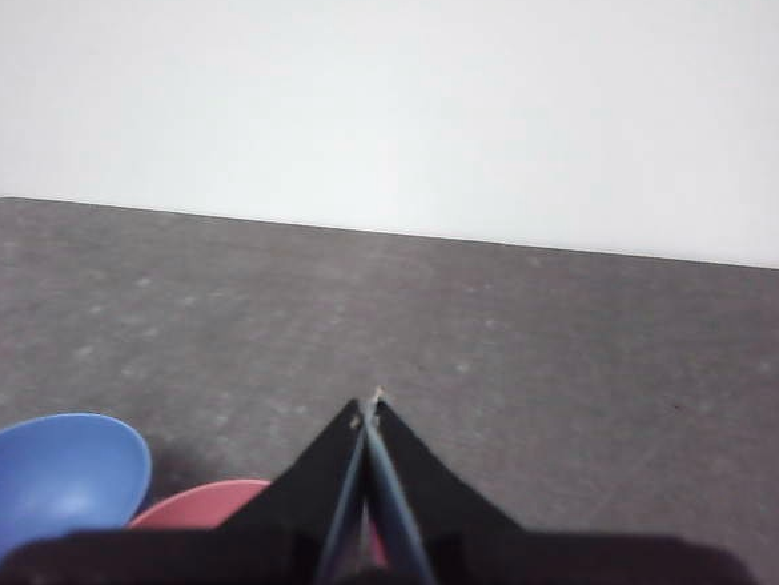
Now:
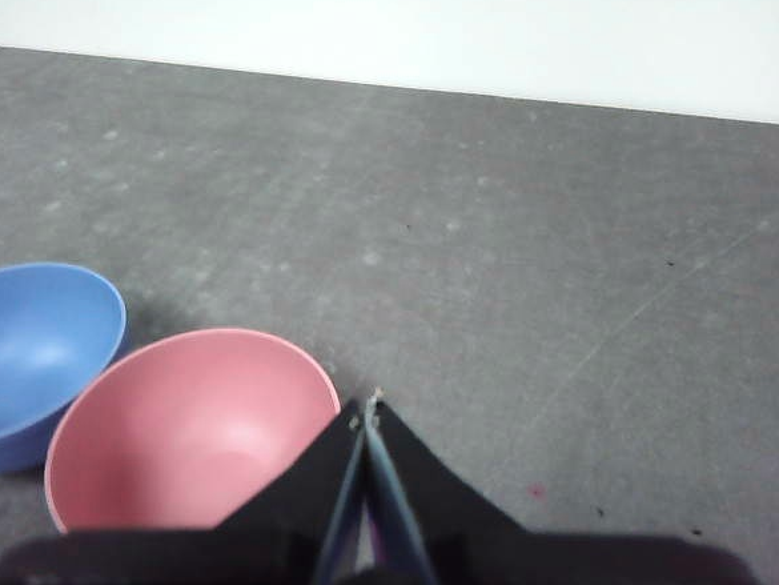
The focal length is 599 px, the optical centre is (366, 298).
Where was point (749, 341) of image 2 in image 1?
[760, 488]
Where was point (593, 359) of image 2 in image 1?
[606, 507]
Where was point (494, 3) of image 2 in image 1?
[494, 164]
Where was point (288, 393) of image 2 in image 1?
hidden
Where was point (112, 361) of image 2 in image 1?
[137, 513]
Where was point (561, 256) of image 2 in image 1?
[569, 399]
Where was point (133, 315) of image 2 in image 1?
[156, 461]
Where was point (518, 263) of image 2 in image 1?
[527, 406]
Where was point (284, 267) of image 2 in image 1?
[301, 409]
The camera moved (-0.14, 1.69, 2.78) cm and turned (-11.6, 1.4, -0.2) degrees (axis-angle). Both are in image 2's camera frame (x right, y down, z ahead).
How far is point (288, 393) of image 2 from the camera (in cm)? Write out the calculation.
In image 1: hidden, so can't triangulate
Estimated depth ≈ 36.5 cm
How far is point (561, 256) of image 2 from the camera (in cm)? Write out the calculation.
In image 1: (569, 399)
Lens distortion: small
With the camera's turn undone = (569, 399) rotated by (11.6, -1.4, 0.2) degrees = (550, 277)
Disparity in y = 277 - 256 = 21 px
Pixels from centre = 277 - 298 = -21 px
Depth = (focal length · move down - pixels from centre · move ahead) / disparity = (599 · 1.69 - (-21) · 2.78) / 21 = (1012.31 - (-58.38)) / 21 = 1070.69 / 21 = 51.0 cm
